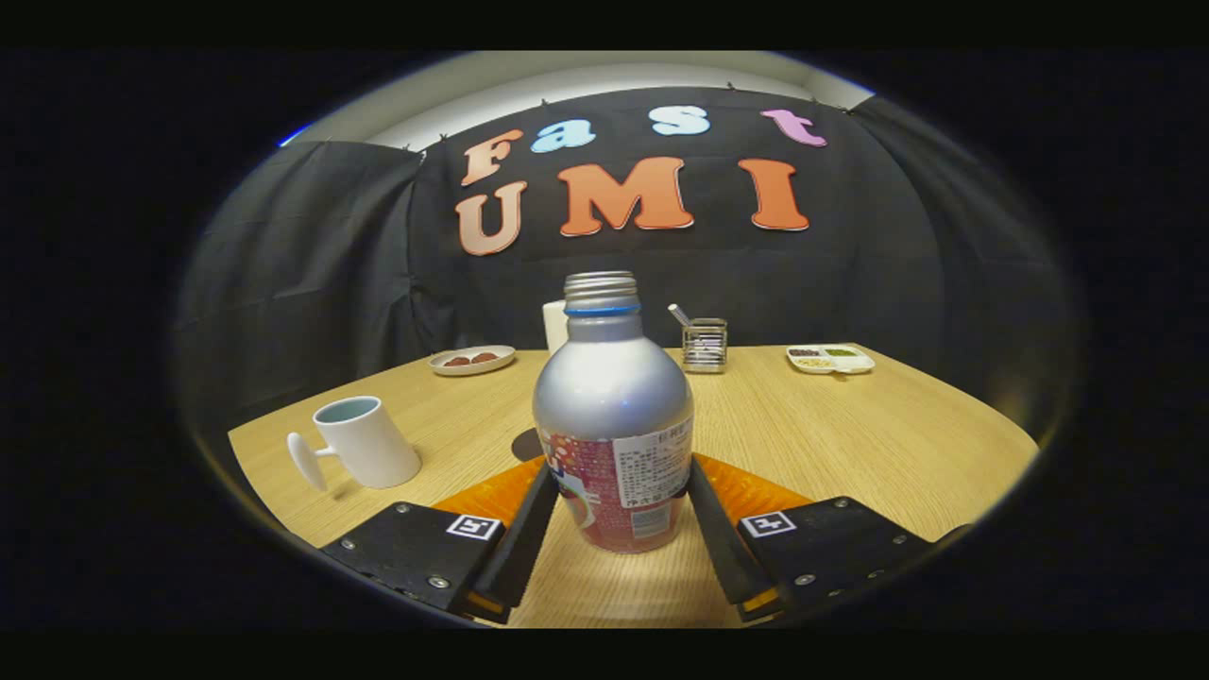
(1) The white cup gets reached by a sideways scan starting at the image centre if the scan goes which way, left or right?
Solution: left
(2) If you reflected this image in a mirror held along its side edge, would the reflection show the bottle at (614, 425) to the left or right of the white cup?
Solution: left
(3) Pushing it toward the image centre, which direction does the divided white dish at (831, 358) go: right or left?
Solution: left
(4) If this photo were converted to a disparity image with closer points shown lighter, which would be darker, the white cup or the bottle at (614, 425)?
Solution: the white cup
